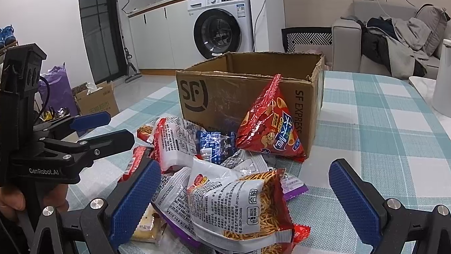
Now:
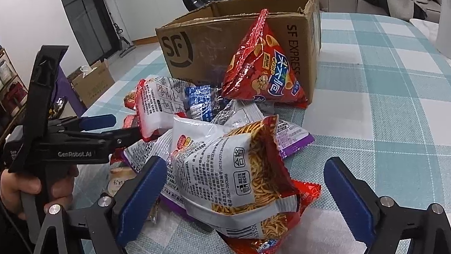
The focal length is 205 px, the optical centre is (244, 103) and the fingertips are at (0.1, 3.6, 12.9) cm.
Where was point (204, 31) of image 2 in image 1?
[222, 84]
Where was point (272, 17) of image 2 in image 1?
[283, 82]
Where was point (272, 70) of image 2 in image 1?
[278, 129]
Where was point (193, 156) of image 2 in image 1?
[212, 193]
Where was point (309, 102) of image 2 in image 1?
[306, 157]
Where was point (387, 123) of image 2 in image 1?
[374, 179]
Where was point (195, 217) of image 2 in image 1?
[205, 242]
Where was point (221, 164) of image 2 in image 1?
[238, 200]
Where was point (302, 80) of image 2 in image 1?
[303, 138]
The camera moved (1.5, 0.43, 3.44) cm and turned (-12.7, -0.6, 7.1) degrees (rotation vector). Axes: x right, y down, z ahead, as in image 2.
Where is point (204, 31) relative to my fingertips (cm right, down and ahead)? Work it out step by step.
In image 1: (222, 84)
Lens distortion: too large to triangulate
Estimated depth ~ 24.2 cm
Right of the camera ~ -5.0 cm
Down from the camera ~ -9.0 cm
Offset = (right, down, depth) - fingertips = (-5.0, -9.0, 24.2) - (0.1, 3.6, 12.9) = (-5.1, -12.6, 11.3) cm
Between the fingers? no
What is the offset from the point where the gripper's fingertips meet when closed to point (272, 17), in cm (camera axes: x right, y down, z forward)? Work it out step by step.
In image 1: (283, 82)
Lens distortion: too large to triangulate
Estimated depth ~ 19.7 cm
Right of the camera ~ 2.8 cm
Down from the camera ~ -8.9 cm
Offset = (right, down, depth) - fingertips = (2.8, -8.9, 19.7) - (0.1, 3.6, 12.9) = (2.7, -12.5, 6.8) cm
Between the fingers? no
